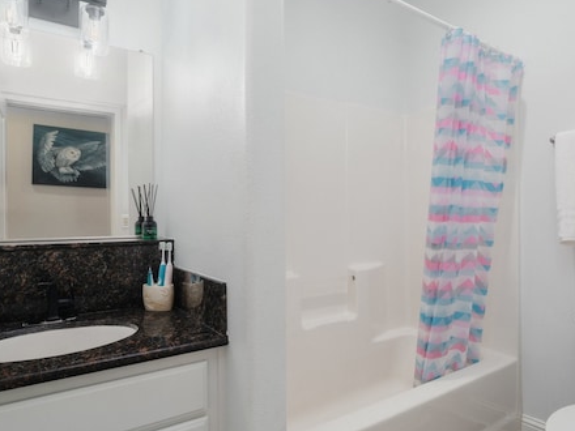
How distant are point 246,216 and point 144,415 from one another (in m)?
0.61

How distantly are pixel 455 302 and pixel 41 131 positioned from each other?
190 centimetres

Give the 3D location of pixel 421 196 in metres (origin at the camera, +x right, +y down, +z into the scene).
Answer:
(0.88, -0.12, 2.50)

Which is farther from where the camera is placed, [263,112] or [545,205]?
[545,205]

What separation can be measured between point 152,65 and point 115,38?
0.17 meters

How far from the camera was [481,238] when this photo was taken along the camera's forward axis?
6.18 ft

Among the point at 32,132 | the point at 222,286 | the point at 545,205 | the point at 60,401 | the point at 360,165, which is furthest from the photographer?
the point at 360,165

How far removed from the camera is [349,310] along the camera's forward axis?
229cm

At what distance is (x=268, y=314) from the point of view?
1.13m

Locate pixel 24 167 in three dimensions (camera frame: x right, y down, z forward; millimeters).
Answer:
(-989, -179, 1557)

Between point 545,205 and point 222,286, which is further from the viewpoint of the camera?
point 545,205

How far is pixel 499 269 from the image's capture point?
2.09 meters

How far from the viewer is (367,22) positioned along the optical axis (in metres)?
2.50

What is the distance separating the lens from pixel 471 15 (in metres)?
2.26

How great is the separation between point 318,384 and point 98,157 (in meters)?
1.54

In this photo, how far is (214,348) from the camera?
4.02 ft

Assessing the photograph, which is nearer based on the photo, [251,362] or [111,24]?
[251,362]

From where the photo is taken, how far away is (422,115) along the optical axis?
2.50 m

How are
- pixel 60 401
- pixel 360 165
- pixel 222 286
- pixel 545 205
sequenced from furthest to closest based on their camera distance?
1. pixel 360 165
2. pixel 545 205
3. pixel 222 286
4. pixel 60 401

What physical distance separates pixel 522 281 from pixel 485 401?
65 centimetres

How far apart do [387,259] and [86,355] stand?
1840 millimetres

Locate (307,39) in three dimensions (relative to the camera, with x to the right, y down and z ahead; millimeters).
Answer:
(122, -1003, 2236)

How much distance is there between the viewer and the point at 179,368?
3.79 feet
